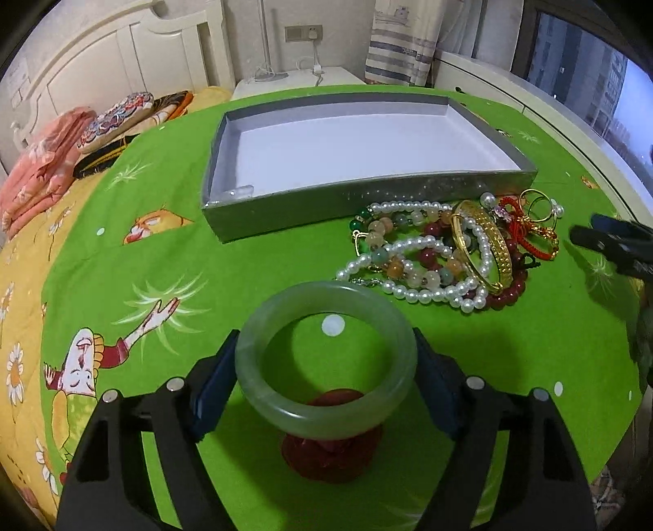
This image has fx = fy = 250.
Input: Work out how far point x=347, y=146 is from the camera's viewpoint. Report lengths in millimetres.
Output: 220 millimetres
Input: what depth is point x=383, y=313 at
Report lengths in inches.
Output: 4.5 inches
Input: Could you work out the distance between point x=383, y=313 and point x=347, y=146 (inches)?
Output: 6.8 inches
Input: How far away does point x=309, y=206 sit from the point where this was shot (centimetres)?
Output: 15.3 centimetres
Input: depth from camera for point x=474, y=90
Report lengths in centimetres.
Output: 49.3 centimetres
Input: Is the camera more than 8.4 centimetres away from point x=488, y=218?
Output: yes
